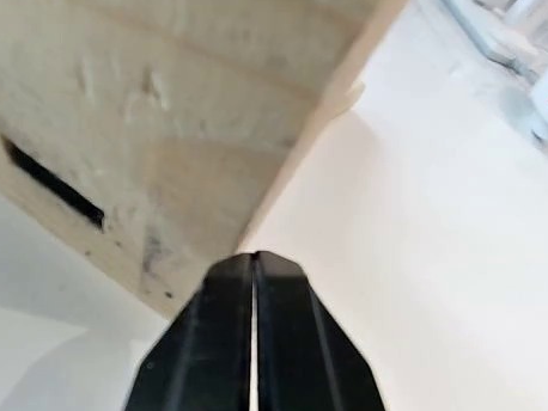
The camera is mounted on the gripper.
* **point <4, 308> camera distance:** 0.113 meters
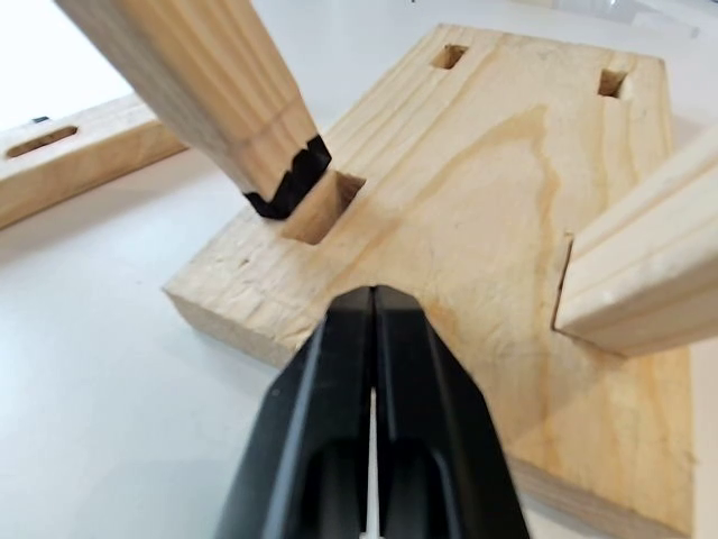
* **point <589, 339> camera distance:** 0.090 meters
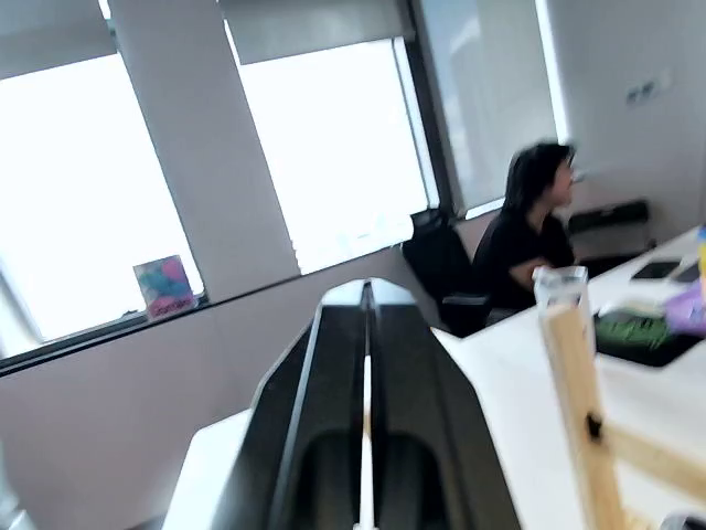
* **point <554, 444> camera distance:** 0.464 meters
